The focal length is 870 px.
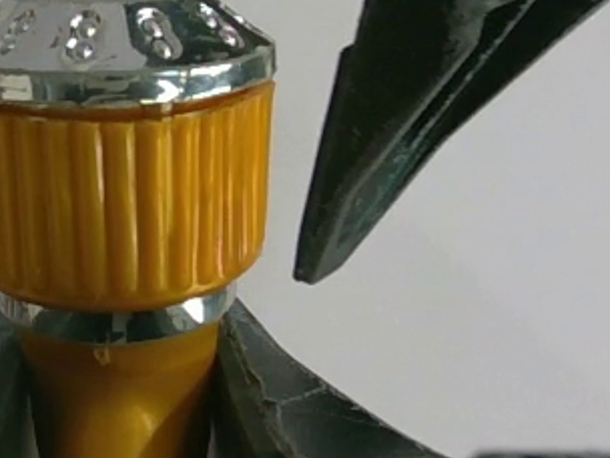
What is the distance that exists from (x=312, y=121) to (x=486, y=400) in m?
0.226

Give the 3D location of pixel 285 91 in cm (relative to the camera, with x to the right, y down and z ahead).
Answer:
(-1.4, -8.7, 55.6)

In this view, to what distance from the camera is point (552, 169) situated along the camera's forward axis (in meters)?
0.607

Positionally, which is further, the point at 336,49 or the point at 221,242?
the point at 336,49

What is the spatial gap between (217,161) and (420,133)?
0.102m

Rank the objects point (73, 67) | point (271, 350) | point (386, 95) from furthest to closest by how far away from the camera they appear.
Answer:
point (386, 95)
point (271, 350)
point (73, 67)

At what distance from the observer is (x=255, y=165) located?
0.341 ft

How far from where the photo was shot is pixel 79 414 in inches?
3.88

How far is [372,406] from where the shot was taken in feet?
1.993

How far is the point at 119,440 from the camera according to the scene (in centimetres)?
10.0

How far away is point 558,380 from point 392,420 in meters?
0.117

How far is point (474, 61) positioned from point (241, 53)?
0.315 feet

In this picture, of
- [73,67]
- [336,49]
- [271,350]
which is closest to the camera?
[73,67]

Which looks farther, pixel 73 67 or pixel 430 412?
pixel 430 412

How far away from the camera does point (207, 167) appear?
0.095 meters

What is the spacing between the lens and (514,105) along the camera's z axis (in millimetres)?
593

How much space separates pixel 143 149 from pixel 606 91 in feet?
1.847

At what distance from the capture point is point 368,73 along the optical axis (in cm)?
16.4

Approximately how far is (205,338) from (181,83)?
0.102ft

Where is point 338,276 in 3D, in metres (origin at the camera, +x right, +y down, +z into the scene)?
(0.019, 0.030, 0.584)

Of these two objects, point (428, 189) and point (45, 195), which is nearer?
point (45, 195)

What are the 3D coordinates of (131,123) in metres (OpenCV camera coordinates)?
(-0.018, -0.011, 0.089)

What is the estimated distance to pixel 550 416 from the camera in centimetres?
63.9
